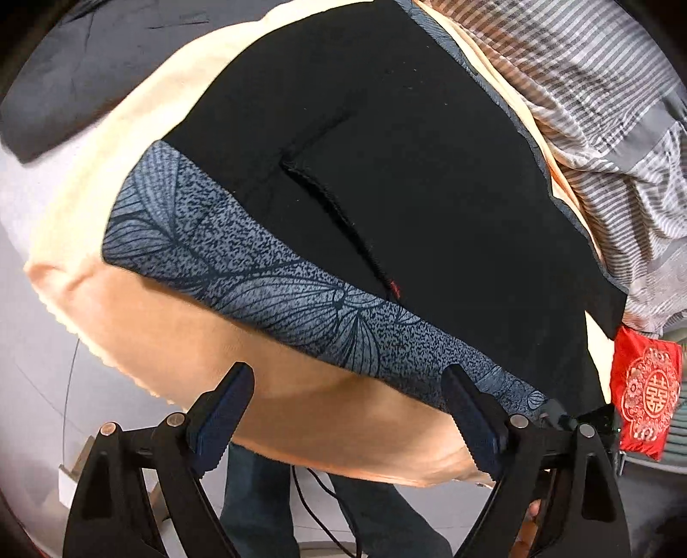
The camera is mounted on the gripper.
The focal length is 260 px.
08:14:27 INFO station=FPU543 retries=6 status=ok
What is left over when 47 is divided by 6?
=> The remainder is 5.
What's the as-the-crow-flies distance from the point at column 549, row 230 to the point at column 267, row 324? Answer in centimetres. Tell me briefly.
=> Somewhere around 30.7 centimetres.
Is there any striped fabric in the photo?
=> Yes, there is a striped fabric at the upper right.
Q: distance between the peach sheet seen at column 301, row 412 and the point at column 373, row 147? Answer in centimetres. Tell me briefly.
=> approx 14.7 centimetres
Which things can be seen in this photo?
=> In view are a black fabric piece with a patterned band, a peach cloth, striped fabric, a dark folded fabric, a red packet with a gold design, a person's legs, a cable and two black gripper fingers.
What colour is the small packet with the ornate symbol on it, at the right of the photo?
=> Red and gold
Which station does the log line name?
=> The log line names station FPU543.
